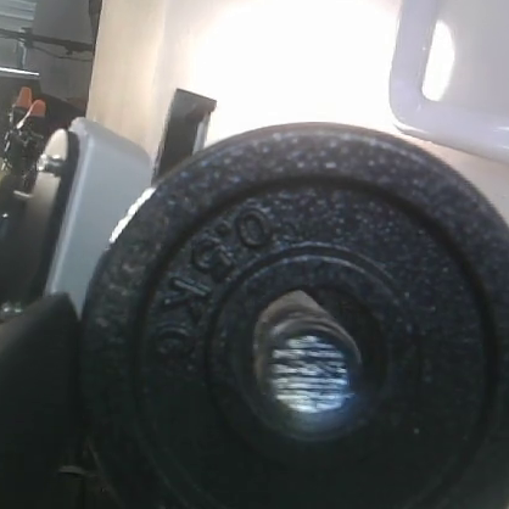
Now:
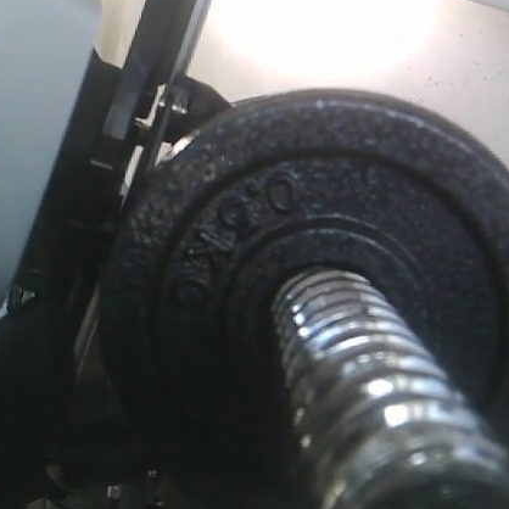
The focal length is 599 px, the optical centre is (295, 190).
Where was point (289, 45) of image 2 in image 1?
hidden
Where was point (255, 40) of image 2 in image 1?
hidden
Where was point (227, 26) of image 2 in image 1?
hidden
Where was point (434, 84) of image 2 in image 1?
hidden
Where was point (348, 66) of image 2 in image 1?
hidden
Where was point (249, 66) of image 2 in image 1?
hidden
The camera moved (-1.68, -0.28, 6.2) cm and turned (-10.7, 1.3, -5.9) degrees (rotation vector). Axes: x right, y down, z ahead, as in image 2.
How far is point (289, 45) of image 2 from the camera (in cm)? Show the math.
Same point in image 1: hidden, so can't triangulate
Depth by eye ≈ 42.2 cm
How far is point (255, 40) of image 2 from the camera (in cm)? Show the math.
Same point in image 1: hidden, so can't triangulate
Depth by eye ≈ 48.1 cm
